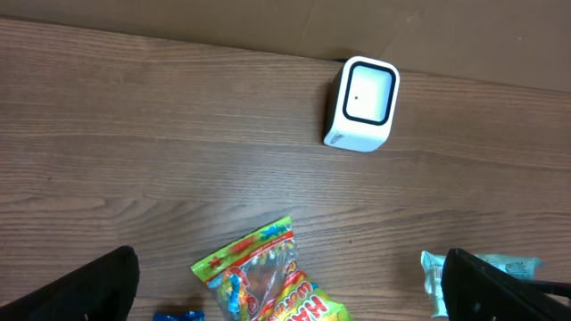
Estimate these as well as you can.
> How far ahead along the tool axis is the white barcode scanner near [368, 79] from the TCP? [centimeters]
35.5
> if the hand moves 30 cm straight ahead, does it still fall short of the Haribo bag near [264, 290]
no
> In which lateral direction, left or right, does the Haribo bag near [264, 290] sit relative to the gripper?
left
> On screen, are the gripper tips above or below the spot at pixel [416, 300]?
above
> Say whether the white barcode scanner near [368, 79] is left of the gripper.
no
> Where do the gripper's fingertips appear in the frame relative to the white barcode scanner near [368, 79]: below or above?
below
